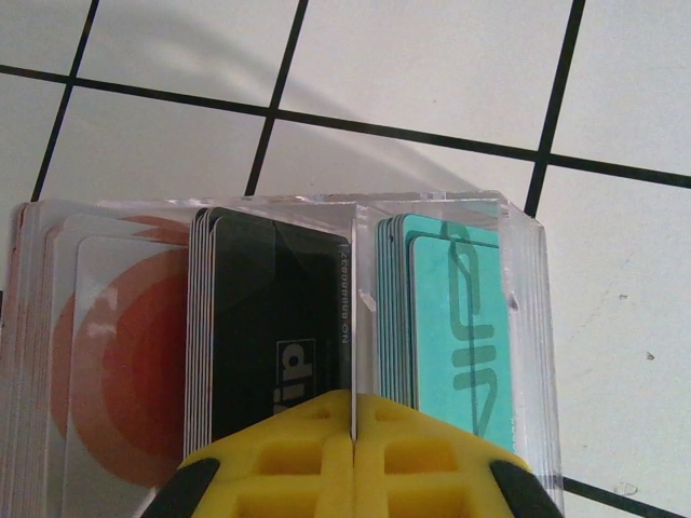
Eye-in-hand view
1. what is distance of the surface at 79,393 to the camera
3.1 in from the camera.
2. Which would the camera see as farther away: the surface at 390,233 or the surface at 306,471?
The surface at 390,233 is more distant.
3. If I'm looking through this camera, how far away is the surface at 603,176?
About 5.4 in.
4. Estimate depth: the surface at 400,246.
It's 3.8 in away.
